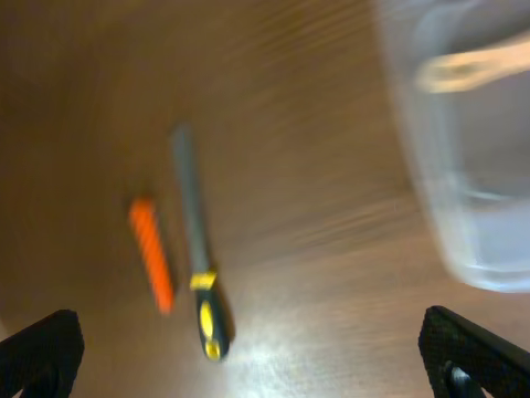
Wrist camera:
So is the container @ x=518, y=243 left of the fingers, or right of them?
right
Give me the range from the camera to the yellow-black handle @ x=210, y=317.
38.8 centimeters
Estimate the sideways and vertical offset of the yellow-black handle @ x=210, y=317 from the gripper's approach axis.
left by 4.8 centimeters, down by 21.3 centimeters
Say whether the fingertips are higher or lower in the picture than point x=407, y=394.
higher
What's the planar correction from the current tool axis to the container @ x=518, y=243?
right by 20.8 centimeters, down by 8.2 centimeters
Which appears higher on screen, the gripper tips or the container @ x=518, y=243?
the container @ x=518, y=243
